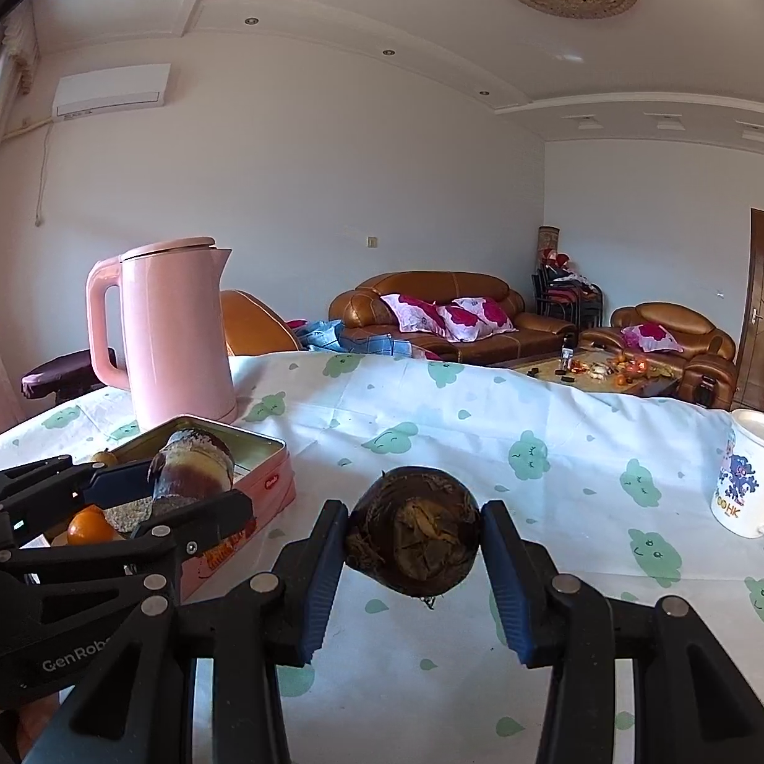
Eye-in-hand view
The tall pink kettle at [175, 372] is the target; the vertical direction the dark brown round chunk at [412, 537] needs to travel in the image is up.
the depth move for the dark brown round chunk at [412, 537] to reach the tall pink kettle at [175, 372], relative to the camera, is farther
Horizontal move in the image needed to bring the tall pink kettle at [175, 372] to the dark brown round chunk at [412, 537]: right.
